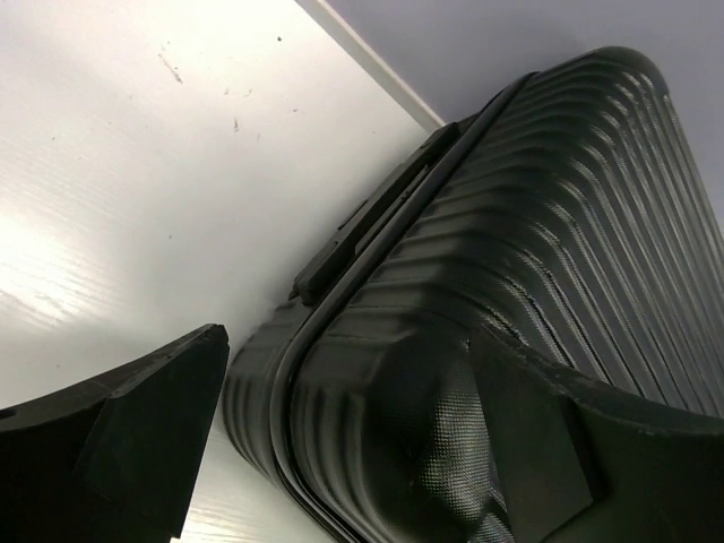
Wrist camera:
1. For this image, is pixel x=380, y=70 less than 40 inches away from the camera? True or false?
true
2. Give the depth of pixel x=293, y=195 relative to the camera. I need it in inches. Tell me briefly.
The range from the camera to pixel x=293, y=195 is 14.5 inches.
3. Judging from the image, how far is pixel x=656, y=282 from pixel x=182, y=370? I need it in inches. Tell me briefly.
The distance separating pixel x=656, y=282 and pixel x=182, y=370 is roughly 12.2 inches.
